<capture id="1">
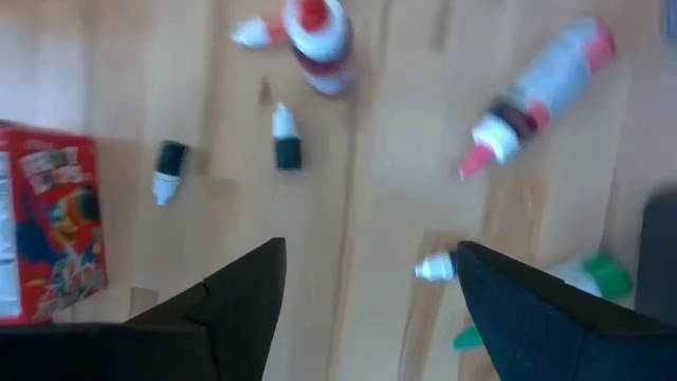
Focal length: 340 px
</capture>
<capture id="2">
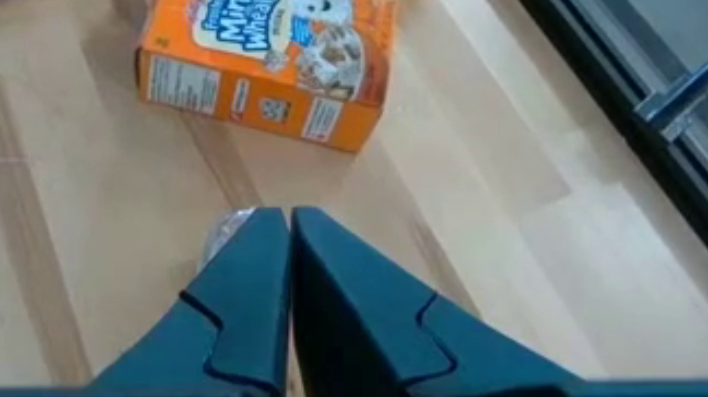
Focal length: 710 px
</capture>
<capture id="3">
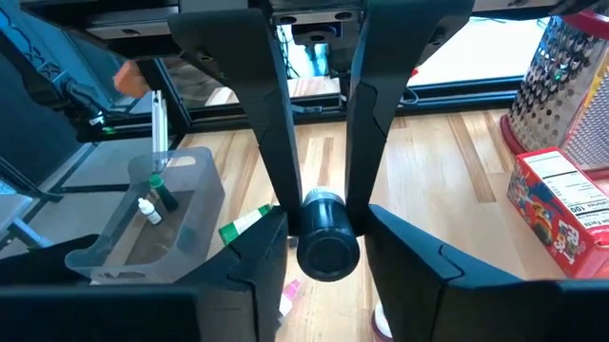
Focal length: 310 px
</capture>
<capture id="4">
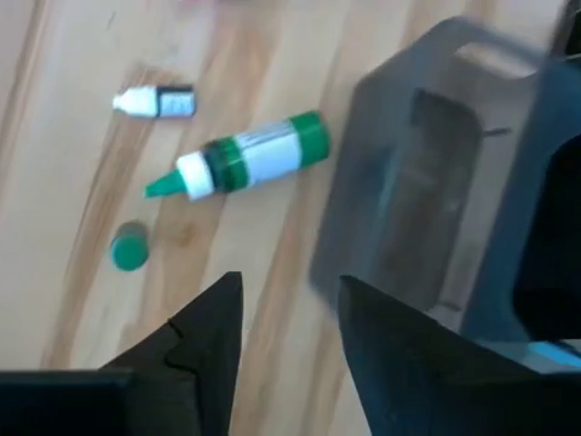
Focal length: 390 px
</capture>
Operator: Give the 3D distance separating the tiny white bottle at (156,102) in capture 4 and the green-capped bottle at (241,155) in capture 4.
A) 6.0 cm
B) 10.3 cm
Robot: A
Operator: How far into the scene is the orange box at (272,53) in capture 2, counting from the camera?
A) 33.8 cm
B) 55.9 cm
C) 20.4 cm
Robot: A
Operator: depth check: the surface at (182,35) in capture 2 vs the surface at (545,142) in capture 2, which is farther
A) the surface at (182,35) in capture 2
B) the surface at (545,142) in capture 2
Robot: B
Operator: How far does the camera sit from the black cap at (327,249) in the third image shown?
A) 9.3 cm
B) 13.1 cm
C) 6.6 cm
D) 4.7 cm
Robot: A
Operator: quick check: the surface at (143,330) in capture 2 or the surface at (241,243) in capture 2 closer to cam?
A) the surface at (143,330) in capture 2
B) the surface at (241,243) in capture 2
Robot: B
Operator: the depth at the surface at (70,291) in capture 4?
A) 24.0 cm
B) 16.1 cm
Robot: A
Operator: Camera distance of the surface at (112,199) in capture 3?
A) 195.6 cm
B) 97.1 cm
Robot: A
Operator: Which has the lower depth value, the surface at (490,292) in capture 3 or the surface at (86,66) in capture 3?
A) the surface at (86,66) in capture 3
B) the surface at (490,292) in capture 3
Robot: B
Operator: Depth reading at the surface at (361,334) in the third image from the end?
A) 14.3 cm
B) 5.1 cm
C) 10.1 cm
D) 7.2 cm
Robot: D
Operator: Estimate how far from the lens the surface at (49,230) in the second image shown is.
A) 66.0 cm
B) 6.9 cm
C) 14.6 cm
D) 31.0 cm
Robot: D
